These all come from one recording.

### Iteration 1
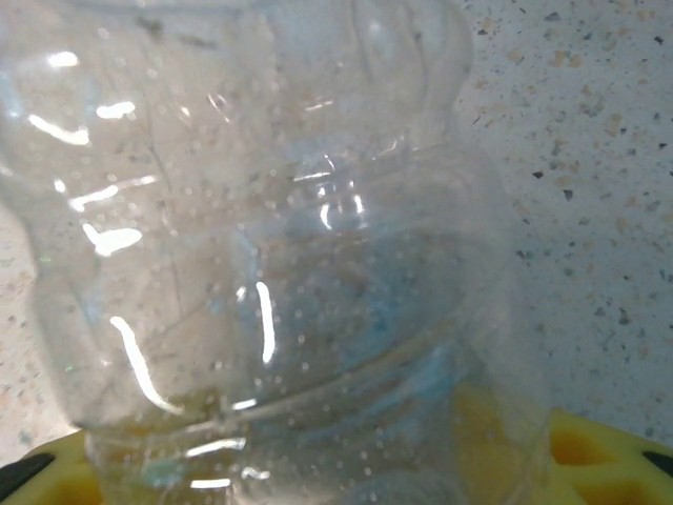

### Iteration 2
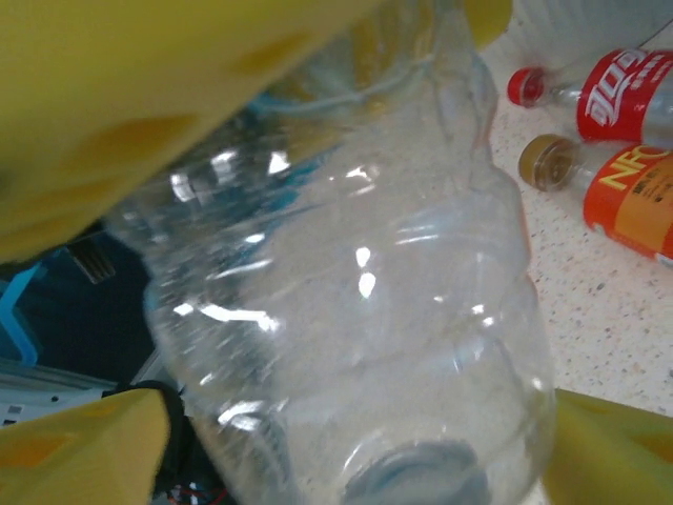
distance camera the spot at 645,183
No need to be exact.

22 cm from the camera.

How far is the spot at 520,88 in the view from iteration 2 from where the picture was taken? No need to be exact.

Depth: 33 cm.

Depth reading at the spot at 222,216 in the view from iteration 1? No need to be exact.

Depth: 11 cm.

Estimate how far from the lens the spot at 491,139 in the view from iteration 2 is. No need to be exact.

I'd say 39 cm.

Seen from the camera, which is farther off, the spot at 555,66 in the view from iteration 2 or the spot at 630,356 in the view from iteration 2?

The spot at 555,66 in the view from iteration 2, by depth.

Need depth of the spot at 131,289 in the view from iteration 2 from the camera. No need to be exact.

Roughly 65 cm from the viewpoint.

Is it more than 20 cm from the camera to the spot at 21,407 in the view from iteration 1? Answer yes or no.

No.

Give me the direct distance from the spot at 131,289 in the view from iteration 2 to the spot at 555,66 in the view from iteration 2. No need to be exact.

Best guess: 64 cm.

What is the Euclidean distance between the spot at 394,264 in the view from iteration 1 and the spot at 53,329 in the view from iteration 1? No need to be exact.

About 9 cm apart.

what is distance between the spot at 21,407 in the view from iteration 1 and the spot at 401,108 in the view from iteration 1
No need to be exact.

It comes to 13 cm.

